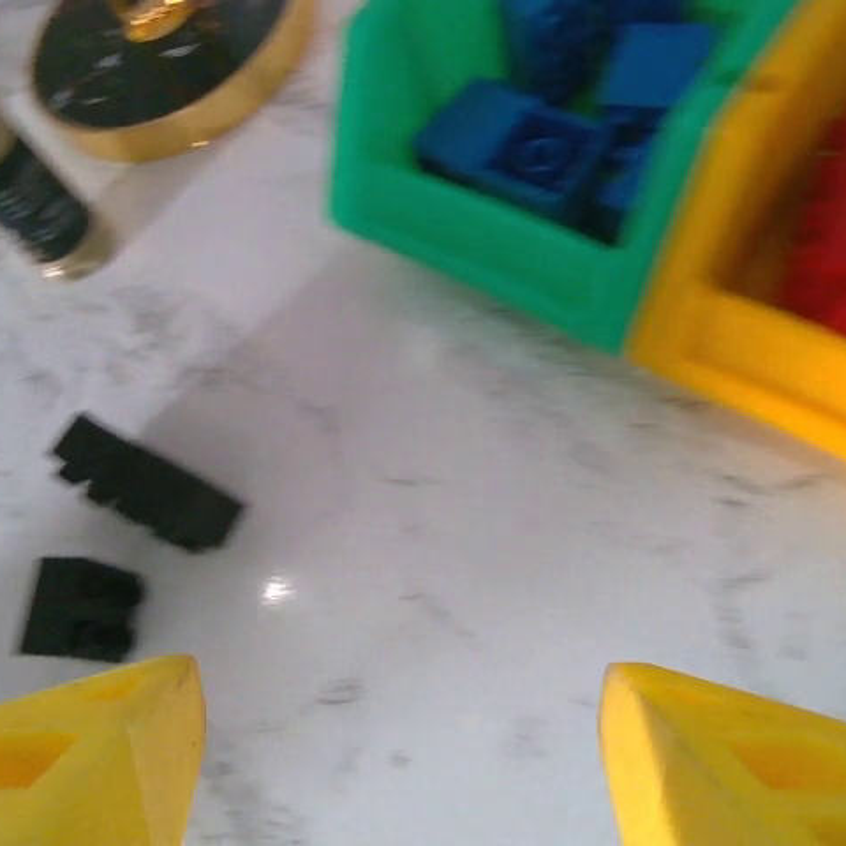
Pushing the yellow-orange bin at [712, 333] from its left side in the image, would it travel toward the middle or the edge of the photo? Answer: the edge
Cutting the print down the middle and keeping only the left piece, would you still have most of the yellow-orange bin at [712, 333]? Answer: no
